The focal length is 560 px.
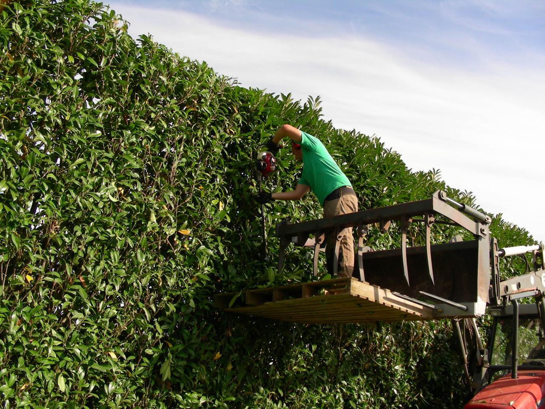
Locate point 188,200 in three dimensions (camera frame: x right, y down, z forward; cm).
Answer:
(-71, -3, 475)

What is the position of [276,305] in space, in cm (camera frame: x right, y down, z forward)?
(3, 80, 449)

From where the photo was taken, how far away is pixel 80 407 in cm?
383

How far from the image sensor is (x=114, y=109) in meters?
4.31

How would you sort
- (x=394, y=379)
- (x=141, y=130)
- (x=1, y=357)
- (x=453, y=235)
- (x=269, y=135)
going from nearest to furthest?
(x=1, y=357)
(x=141, y=130)
(x=269, y=135)
(x=394, y=379)
(x=453, y=235)

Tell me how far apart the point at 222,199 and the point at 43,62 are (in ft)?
6.09

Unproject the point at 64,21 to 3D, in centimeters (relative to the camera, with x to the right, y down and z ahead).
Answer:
(-152, -134, 412)

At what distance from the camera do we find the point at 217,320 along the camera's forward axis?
491 centimetres

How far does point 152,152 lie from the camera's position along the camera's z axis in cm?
455

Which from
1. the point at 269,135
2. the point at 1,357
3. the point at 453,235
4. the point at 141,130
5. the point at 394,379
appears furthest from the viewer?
the point at 453,235

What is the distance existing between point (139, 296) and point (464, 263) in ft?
10.0

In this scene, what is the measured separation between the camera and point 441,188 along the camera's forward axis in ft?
27.9

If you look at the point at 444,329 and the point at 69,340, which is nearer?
the point at 69,340

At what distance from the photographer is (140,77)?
4562 mm

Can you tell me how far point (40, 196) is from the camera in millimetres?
3812

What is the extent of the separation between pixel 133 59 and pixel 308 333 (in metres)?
3.10

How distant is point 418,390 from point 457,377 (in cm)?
82

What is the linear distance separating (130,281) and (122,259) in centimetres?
18

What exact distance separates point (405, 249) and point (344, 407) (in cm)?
226

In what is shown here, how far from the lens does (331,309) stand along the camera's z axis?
461 cm

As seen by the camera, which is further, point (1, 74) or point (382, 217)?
point (382, 217)

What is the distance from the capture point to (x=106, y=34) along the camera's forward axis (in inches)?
171
